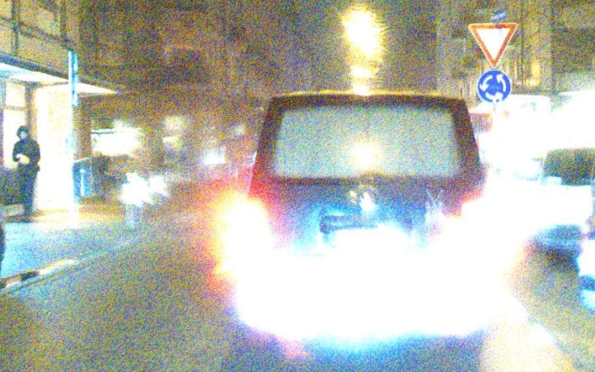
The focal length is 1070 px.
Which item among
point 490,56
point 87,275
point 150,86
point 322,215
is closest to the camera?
point 322,215

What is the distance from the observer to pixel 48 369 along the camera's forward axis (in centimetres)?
793

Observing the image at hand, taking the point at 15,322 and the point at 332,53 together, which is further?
the point at 15,322

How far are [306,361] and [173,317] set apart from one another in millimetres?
2891

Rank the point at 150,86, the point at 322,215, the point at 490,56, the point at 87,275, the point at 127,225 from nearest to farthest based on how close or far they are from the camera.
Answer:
the point at 322,215
the point at 87,275
the point at 490,56
the point at 127,225
the point at 150,86

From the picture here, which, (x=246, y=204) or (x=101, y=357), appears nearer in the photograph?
(x=246, y=204)

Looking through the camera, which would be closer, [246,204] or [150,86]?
[246,204]

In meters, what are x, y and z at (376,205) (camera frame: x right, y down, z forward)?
(0.55, 0.13, 7.42)

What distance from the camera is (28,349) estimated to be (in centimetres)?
865

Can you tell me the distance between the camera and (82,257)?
16105mm

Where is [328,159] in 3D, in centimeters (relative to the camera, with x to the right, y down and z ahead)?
(22, -18, 754)

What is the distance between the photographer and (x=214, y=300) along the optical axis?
11534 millimetres

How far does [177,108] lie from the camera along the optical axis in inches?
2114

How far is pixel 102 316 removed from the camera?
1038 centimetres

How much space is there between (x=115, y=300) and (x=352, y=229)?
183 inches

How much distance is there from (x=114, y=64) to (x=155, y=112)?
2.98 metres

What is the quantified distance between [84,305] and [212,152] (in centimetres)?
4622

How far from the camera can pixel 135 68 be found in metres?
52.4

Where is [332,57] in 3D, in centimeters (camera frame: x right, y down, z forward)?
(25, -86, 751)

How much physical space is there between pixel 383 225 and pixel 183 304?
409 centimetres

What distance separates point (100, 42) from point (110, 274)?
40.1 meters

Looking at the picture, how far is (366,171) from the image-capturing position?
297 inches

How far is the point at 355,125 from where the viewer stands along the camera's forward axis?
7.54 metres
